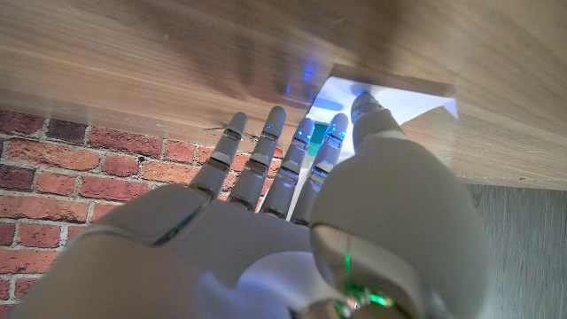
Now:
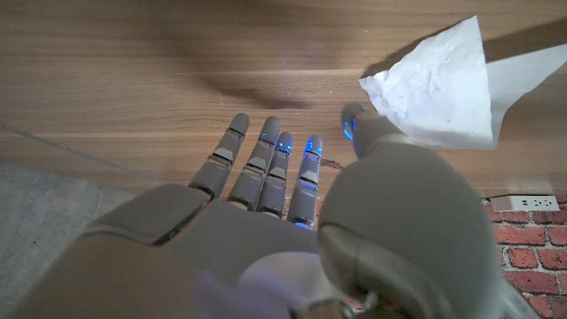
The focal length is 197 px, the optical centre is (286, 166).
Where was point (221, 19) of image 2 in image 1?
out of view
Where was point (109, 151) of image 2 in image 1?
out of view
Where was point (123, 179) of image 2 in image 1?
out of view
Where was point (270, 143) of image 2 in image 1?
moved
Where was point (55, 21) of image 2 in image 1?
out of view
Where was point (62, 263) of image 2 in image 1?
on the gripper
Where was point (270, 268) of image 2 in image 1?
moved
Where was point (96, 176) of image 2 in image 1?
out of view
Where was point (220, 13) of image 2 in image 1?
out of view
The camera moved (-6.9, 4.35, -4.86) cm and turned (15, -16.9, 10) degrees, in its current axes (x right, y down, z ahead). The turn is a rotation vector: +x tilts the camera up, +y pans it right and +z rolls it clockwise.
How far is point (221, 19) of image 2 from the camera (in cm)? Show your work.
Match in image 1: out of view, so can't triangulate
Estimated depth ≈ 12.2 cm
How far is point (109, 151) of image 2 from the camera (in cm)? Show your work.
Match in image 1: out of view, so can't triangulate
Estimated depth ≈ 33.8 cm
